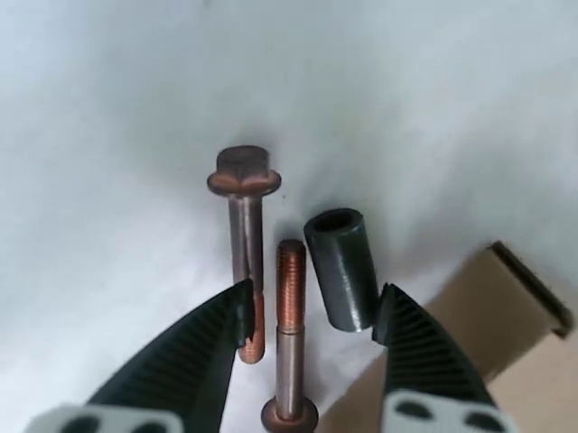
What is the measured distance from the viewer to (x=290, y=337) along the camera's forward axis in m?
0.147

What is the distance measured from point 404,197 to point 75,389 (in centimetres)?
16.4

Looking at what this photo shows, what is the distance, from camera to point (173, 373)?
0.289ft

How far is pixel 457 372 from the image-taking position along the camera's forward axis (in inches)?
3.42

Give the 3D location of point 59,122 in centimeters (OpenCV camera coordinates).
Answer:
(-7.2, -2.8, 12.3)

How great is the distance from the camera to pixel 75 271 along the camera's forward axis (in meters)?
0.149

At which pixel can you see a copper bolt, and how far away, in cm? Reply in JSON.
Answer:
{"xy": [290, 333], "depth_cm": 14.6}

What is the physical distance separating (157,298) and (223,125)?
7.2cm

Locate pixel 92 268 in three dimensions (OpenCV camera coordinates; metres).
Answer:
(-0.075, 0.019, 0.148)

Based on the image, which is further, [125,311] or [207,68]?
[125,311]

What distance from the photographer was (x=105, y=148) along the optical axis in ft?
0.414

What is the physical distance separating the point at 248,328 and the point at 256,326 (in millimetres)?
25

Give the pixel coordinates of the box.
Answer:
[506,333]

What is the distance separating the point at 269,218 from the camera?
138 millimetres

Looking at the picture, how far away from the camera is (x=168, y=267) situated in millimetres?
145

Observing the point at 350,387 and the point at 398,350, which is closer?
the point at 398,350

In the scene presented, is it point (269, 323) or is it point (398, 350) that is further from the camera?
point (269, 323)

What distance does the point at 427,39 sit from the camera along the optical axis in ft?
0.368

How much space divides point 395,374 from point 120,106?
10.4cm
